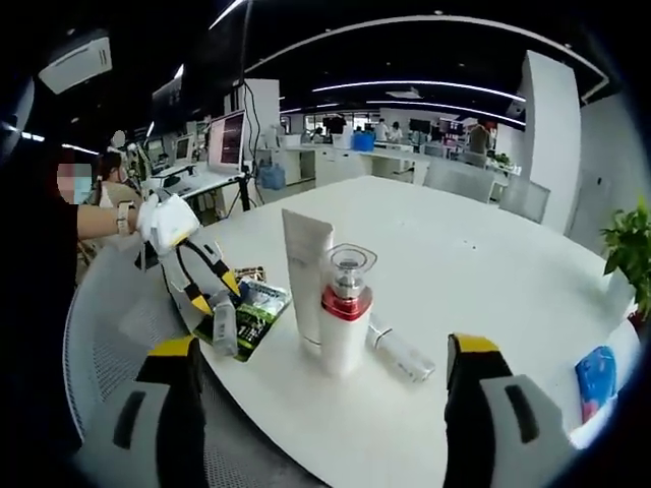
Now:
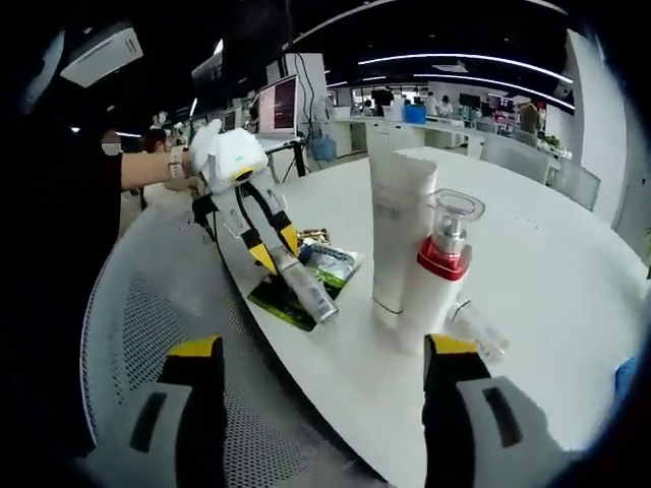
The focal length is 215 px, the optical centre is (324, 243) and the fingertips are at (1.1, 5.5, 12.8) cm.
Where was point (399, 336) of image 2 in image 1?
[324, 362]
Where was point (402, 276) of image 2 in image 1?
[315, 315]
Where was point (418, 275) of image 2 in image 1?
[324, 316]
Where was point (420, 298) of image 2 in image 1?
[330, 335]
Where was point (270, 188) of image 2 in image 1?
[206, 243]
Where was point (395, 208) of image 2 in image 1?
[303, 260]
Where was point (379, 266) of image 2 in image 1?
[297, 307]
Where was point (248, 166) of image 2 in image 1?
[184, 234]
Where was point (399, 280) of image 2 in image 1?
[314, 318]
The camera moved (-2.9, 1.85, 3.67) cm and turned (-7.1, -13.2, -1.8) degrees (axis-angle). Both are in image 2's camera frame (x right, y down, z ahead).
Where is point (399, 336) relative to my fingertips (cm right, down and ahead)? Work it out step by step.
Match in image 1: (324, 362)
Lens distortion: too large to triangulate
Depth by eye: about 20.7 cm
Right of the camera: about 8.1 cm
Down from the camera: about 10.1 cm
Offset = (right, down, depth) - fingertips = (8.1, 10.1, 20.7) - (1.1, 5.5, 12.8) = (7.0, 4.6, 7.9) cm
If I closed now, would that point be between the fingertips? no
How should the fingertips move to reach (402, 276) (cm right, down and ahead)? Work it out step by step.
Match in image 1: (315, 315)
Lens distortion: too large to triangulate
Depth by eye: about 17.5 cm
Right of the camera: about 6.7 cm
Down from the camera: about 2.8 cm
Offset = (right, down, depth) - fingertips = (6.7, 2.8, 17.5) - (1.1, 5.5, 12.8) = (5.6, -2.7, 4.7) cm
If I closed now, would that point be between the fingertips? no
